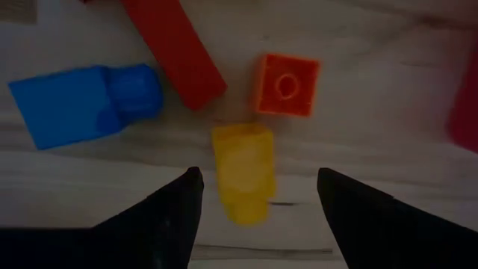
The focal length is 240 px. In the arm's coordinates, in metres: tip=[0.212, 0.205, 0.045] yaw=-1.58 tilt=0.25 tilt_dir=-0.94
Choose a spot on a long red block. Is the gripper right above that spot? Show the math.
Long red block: at (175, 48)
Where the gripper would land: (250, 163)
Gap right in the picture ~ -0.038 m
Gap up in the picture ~ 0.061 m
Picture right, in the arm's axes = (cos(yaw), sin(yaw)) = (cos(-1.58), sin(-1.58)) = (-0.009, -1.000)
Picture up, in the arm's axes = (-sin(yaw), cos(yaw)) = (1.000, -0.009)
Move = gap right * picture right + gap up * picture up = -0.038 * (-0.009, -1.000) + 0.061 * (1.000, -0.009) = (0.061, 0.037) m
New position = tip + move = (0.212, 0.205) + (0.061, 0.037) = (0.273, 0.242) m
Length of the move = sqrt(0.061**2 + 0.037**2) = 0.071 m
Lined up (within 0.02 m)? 0.071 >= 0.02, so no
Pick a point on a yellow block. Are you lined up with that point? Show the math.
Yellow block: at (243, 171)
Where the gripper would land: (250, 163)
Gap right in the picture ~ -0.004 m
Gap up in the picture ~ -0.005 m
Picture right, in the arm's axes = (cos(yaw), sin(yaw)) = (cos(-1.58), sin(-1.58)) = (-0.009, -1.000)
Picture up, in the arm's axes = (-sin(yaw), cos(yaw)) = (1.000, -0.009)
Move = gap right * picture right + gap up * picture up = -0.004 * (-0.009, -1.000) + (-0.005) * (1.000, -0.009) = (-0.005, 0.004) m
New position = tip + move = (0.212, 0.205) + (-0.005, 0.004) = (0.207, 0.209) m
Length of the move = sqrt((-0.005)**2 + 0.004**2) = 0.006 m
Lined up (within 0.02 m)? 0.006 < 0.02, so yes
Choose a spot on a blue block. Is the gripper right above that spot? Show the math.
Blue block: at (85, 101)
Where the gripper would land: (250, 163)
Gap right in the picture ~ -0.077 m
Gap up in the picture ~ 0.035 m
Picture right, in the arm's axes = (cos(yaw), sin(yaw)) = (cos(-1.58), sin(-1.58)) = (-0.009, -1.000)
Picture up, in the arm's axes = (-sin(yaw), cos(yaw)) = (1.000, -0.009)
Move = gap right * picture right + gap up * picture up = -0.077 * (-0.009, -1.000) + 0.035 * (1.000, -0.009) = (0.036, 0.077) m
New position = tip + move = (0.212, 0.205) + (0.036, 0.077) = (0.248, 0.282) m
Length of the move = sqrt(0.036**2 + 0.077**2) = 0.085 m
Lined up (within 0.02 m)? 0.085 >= 0.02, so no
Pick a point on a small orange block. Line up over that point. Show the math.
Small orange block: at (287, 84)
Where the gripper would land: (250, 163)
Gap right in the picture ~ 0.023 m
Gap up in the picture ~ 0.042 m
Picture right, in the arm's axes = (cos(yaw), sin(yaw)) = (cos(-1.58), sin(-1.58)) = (-0.009, -1.000)
Picture up, in the arm's axes = (-sin(yaw), cos(yaw)) = (1.000, -0.009)
Move = gap right * picture right + gap up * picture up = 0.023 * (-0.009, -1.000) + 0.042 * (1.000, -0.009) = (0.042, -0.023) m
New position = tip + move = (0.212, 0.205) + (0.042, -0.023) = (0.254, 0.182) m
Length of the move = sqrt(0.042**2 + (-0.023)**2) = 0.048 m
Lined up to begin with (within 0.02 m)? 0.048 >= 0.02, so no
